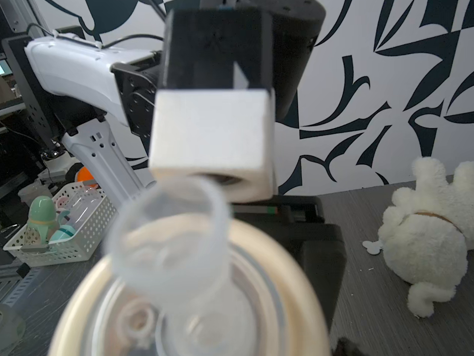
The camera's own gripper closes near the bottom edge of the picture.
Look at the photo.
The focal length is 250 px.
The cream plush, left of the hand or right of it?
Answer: right
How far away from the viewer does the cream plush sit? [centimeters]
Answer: 37.1
